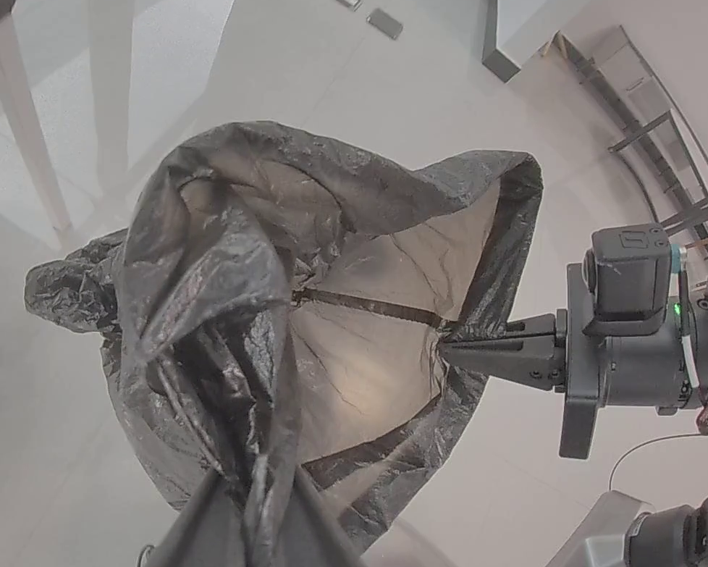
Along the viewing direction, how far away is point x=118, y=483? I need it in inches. 17.2 in
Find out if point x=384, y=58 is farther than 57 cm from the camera yep
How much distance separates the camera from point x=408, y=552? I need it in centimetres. 66.1 cm
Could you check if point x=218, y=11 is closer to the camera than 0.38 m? nope
